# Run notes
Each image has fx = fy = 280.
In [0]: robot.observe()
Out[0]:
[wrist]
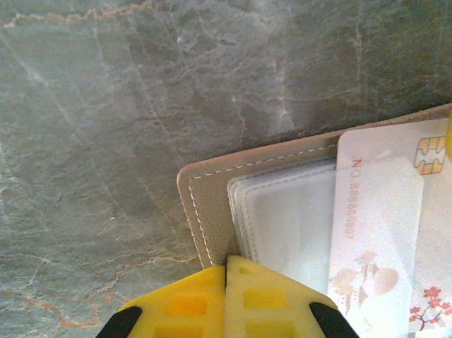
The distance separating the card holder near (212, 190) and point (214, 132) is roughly 1.7cm.
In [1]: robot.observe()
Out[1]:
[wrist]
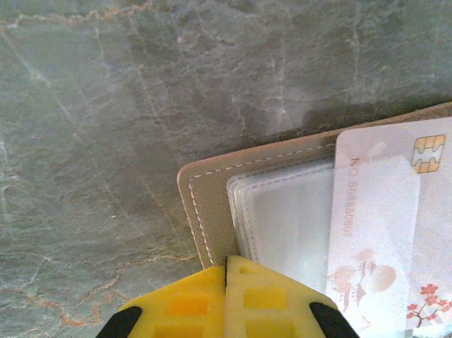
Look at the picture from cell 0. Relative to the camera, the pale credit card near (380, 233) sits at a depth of 8.4cm.
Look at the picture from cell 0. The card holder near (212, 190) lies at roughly 8.4cm from the camera.
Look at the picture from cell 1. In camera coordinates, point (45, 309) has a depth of 9.9cm.
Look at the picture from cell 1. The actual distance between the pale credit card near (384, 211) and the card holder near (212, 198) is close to 5.2cm.
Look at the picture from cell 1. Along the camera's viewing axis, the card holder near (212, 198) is 8.5cm out.
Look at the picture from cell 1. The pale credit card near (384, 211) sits 8.3cm from the camera.
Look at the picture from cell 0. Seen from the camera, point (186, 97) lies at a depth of 7.4cm.
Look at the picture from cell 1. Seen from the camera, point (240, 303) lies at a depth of 6.5cm.
